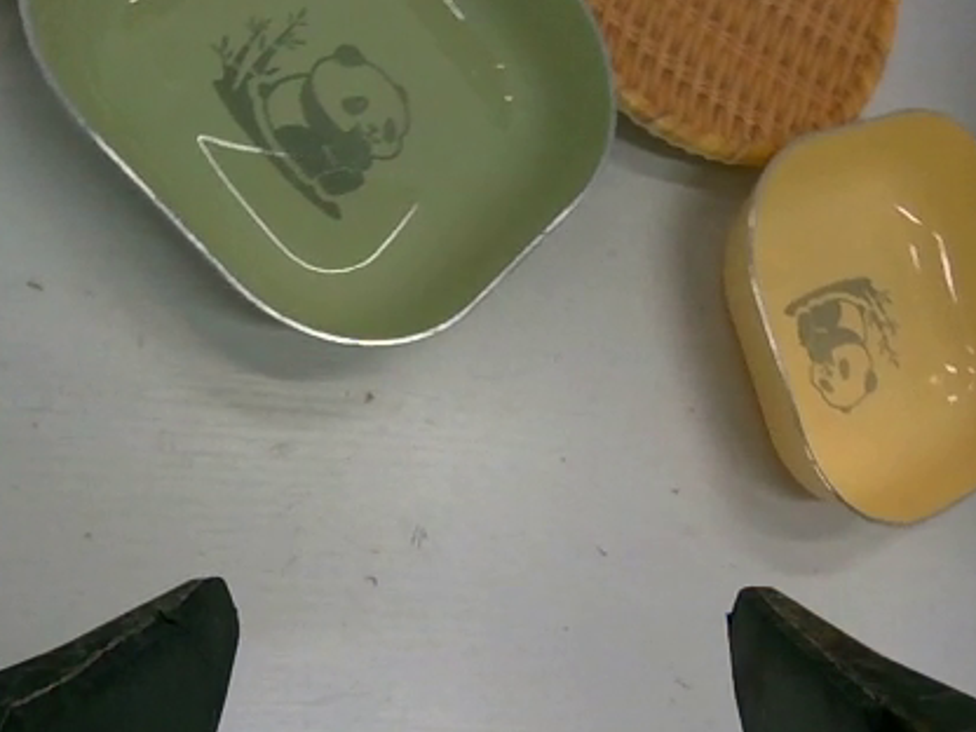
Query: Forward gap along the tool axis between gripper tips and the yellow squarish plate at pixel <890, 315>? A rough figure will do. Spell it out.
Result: Twenty-two centimetres.
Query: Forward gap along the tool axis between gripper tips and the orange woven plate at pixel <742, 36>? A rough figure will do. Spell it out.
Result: Twenty-six centimetres.
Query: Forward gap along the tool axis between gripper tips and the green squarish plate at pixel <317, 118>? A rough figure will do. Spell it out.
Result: Eighteen centimetres.
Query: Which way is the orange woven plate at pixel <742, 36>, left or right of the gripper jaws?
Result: Right.
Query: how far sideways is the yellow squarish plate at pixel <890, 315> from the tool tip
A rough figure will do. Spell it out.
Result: Right sixteen centimetres.
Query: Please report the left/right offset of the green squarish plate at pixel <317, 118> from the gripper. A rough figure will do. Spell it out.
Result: Left five centimetres.
